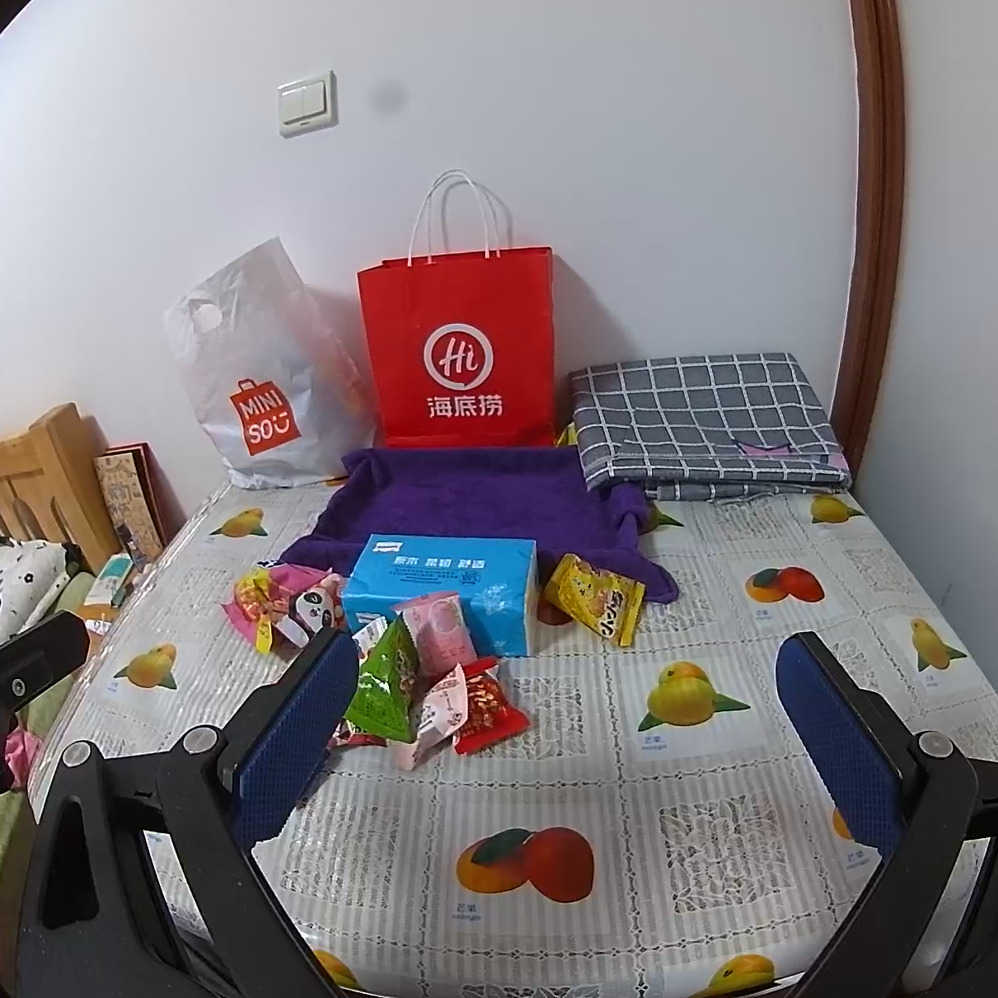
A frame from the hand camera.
**Suppose I mirror this picture across its vertical axis. Would the panda-print pack then appear on the left or right?**
right

**Suppose the lens faces north horizontally: is the folded checked cloth at x=706, y=423 more to the west or east of the image centre?**
east

**Starting at the middle of the photo, does the path to the panda-print pack head towards or away from the right border?**
away from

